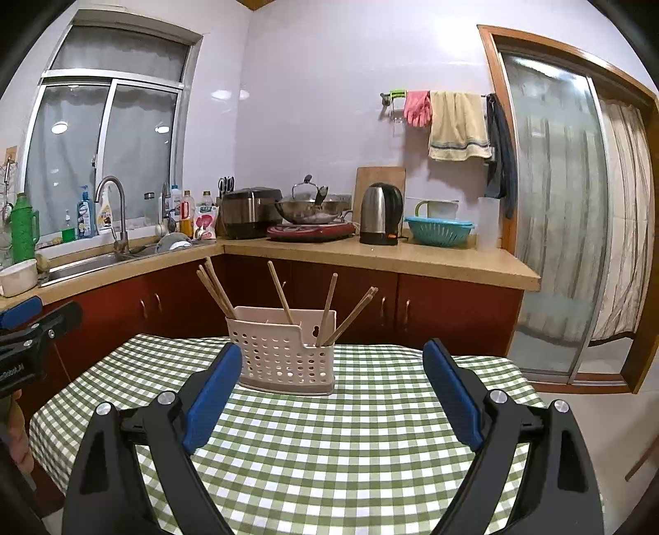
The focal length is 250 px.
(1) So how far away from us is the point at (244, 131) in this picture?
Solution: 59.3 in, roughly.
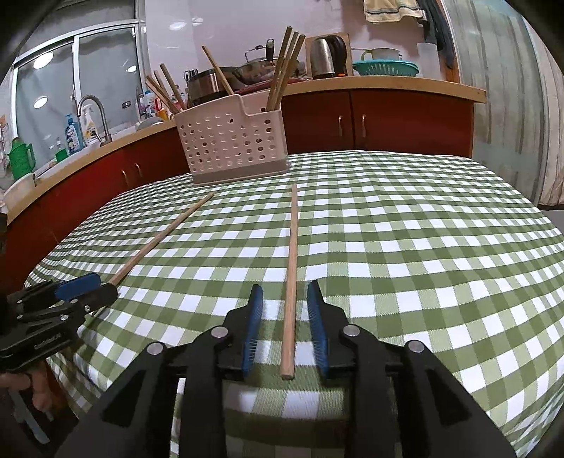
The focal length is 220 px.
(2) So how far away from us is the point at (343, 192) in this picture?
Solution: 9.8 in, roughly.
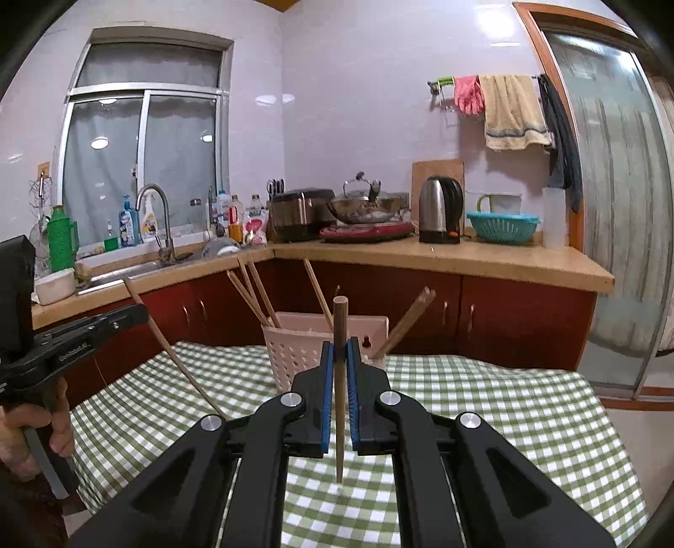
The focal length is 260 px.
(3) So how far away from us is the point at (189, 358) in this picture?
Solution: 21.6 in, roughly.
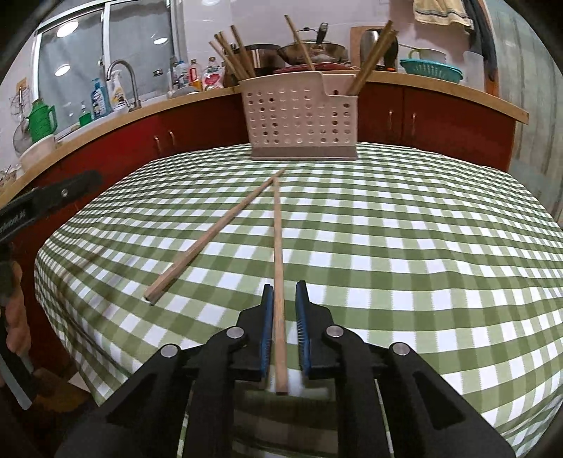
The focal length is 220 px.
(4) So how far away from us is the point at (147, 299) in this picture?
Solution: 5.0 in, roughly.
